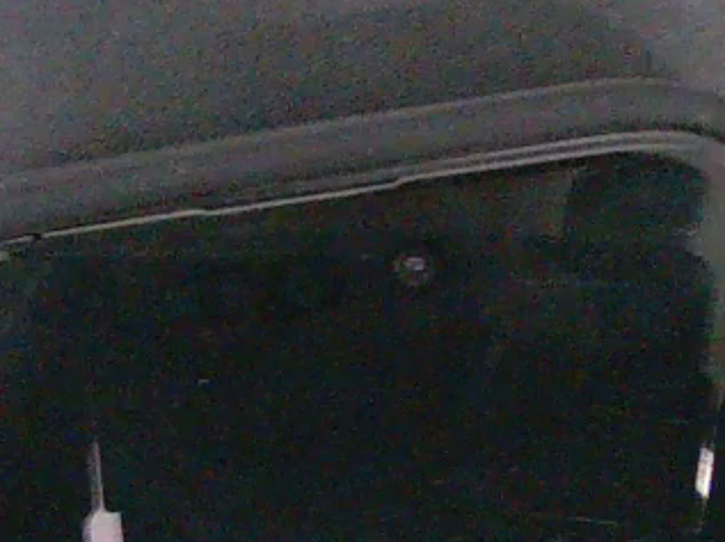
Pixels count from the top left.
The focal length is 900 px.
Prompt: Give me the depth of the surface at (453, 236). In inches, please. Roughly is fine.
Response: 3 inches

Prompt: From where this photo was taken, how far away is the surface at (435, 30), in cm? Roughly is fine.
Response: 7 centimetres

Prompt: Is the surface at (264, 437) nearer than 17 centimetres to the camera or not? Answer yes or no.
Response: Yes

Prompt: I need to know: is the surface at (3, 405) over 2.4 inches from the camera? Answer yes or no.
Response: Yes

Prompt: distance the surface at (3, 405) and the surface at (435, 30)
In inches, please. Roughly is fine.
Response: 2 inches

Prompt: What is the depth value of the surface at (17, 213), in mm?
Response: 75 millimetres

